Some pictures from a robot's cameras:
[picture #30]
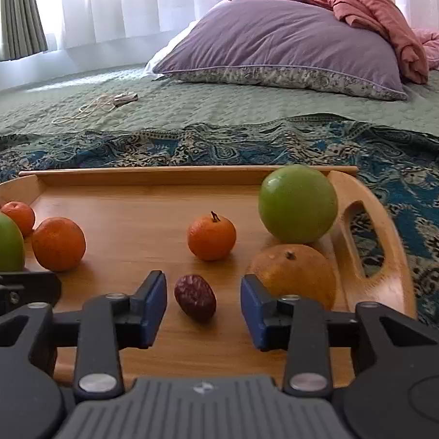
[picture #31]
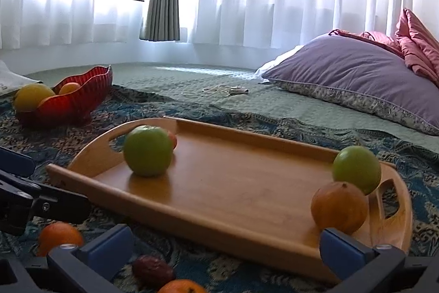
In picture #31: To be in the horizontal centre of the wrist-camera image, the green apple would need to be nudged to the right.
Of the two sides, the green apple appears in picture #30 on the right.
